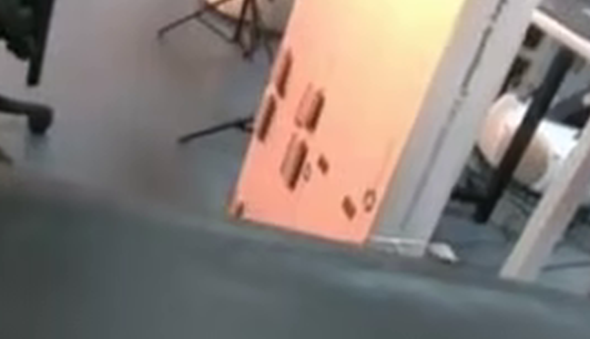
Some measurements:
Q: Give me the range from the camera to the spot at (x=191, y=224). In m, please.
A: 0.389 m
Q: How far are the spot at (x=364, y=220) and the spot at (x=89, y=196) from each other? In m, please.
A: 0.857 m
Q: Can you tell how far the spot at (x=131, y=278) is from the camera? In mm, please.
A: 333 mm
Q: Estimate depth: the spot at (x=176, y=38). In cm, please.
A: 316.7 cm
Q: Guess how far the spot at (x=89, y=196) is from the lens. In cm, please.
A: 38.0 cm
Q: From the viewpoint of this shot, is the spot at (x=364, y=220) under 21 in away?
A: no
